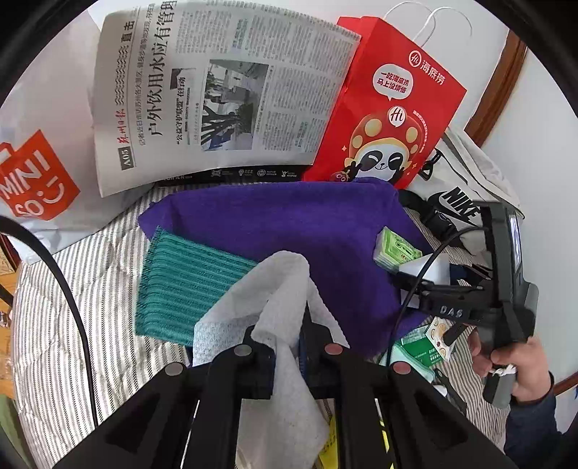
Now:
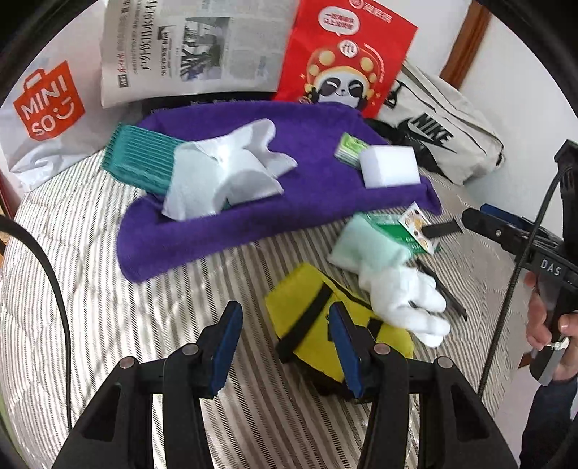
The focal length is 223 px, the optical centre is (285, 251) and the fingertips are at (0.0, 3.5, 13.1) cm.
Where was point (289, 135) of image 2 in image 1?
[324, 224]
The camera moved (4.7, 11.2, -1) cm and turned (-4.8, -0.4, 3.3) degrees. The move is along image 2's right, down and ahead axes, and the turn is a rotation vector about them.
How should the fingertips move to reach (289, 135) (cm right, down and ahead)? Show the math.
Match in image 1: (324, 224)
Lens distortion: too large to triangulate
Depth ≈ 28.7 cm
Right of the camera ≈ 0.6 cm
Down from the camera ≈ -16.6 cm
From the fingertips = (right, down, depth) - fingertips = (0.6, -16.6, 28.7) - (0.0, 3.5, 13.1) = (0.6, -20.1, 15.6) cm
Between the fingers? no
